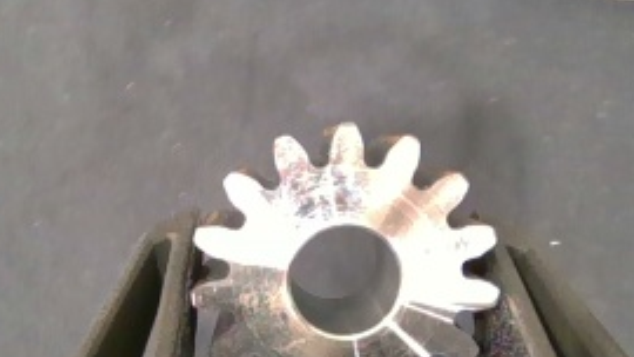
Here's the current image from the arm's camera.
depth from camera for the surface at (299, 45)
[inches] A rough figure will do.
Around 8in.
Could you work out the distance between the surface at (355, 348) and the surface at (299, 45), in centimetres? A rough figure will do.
Around 11cm.
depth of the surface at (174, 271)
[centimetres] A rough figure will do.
Around 10cm.
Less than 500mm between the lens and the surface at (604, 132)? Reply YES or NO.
YES.
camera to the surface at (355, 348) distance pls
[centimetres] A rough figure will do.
Around 10cm.
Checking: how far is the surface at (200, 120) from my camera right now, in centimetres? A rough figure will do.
Around 20cm.
